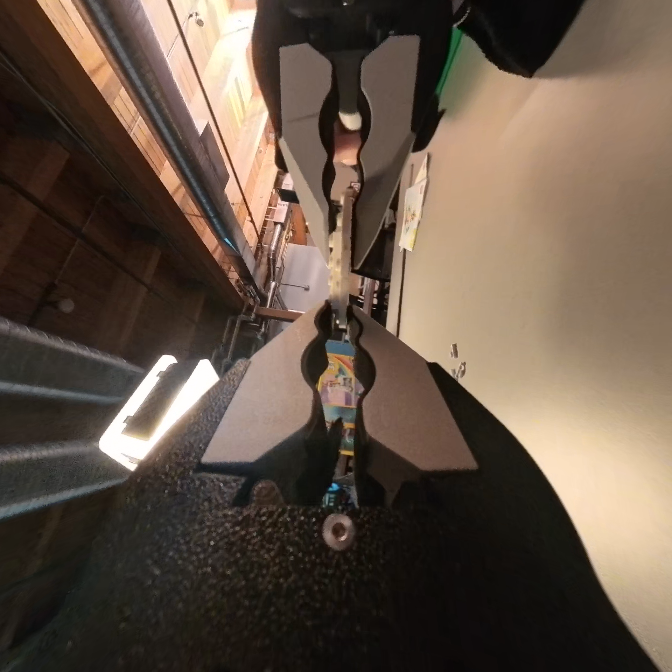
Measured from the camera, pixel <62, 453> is 6.8 ft away.
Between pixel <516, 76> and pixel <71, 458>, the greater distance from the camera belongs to pixel <71, 458>.
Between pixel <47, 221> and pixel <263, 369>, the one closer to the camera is pixel <263, 369>.
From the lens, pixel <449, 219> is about 1.2 ft away.
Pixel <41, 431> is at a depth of 8.2 ft.
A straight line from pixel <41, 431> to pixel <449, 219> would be 11.9 ft long.
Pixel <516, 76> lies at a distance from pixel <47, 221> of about 11.2 ft.
